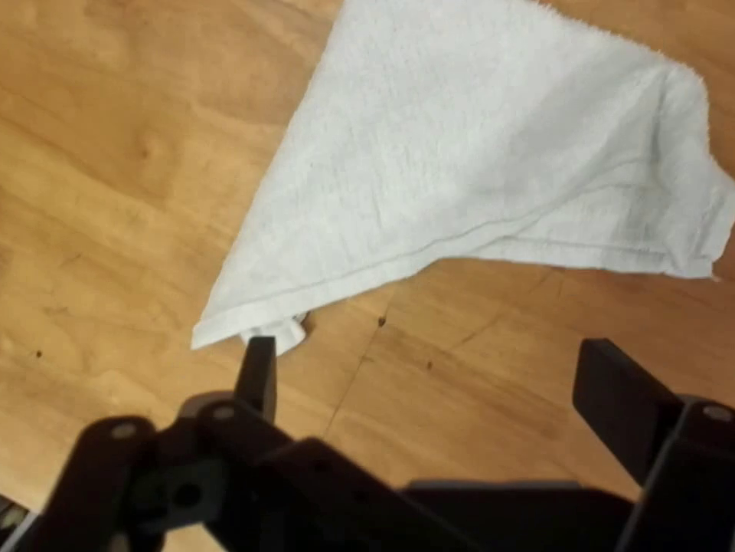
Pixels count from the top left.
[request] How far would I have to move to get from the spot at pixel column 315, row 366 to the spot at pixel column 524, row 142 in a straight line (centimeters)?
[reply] The distance separating the spot at pixel column 315, row 366 and the spot at pixel column 524, row 142 is roughly 19.3 centimeters.
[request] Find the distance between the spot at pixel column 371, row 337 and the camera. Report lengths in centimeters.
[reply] Measured from the camera, the spot at pixel column 371, row 337 is 37.2 centimeters away.
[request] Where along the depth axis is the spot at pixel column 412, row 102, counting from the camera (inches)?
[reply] The spot at pixel column 412, row 102 lies at roughly 12.0 inches from the camera.
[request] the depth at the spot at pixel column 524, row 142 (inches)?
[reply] Relative to the camera, the spot at pixel column 524, row 142 sits at a depth of 12.0 inches.
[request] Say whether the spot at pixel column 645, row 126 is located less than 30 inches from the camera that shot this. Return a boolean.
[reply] true
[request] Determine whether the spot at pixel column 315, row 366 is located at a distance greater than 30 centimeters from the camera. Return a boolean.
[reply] true
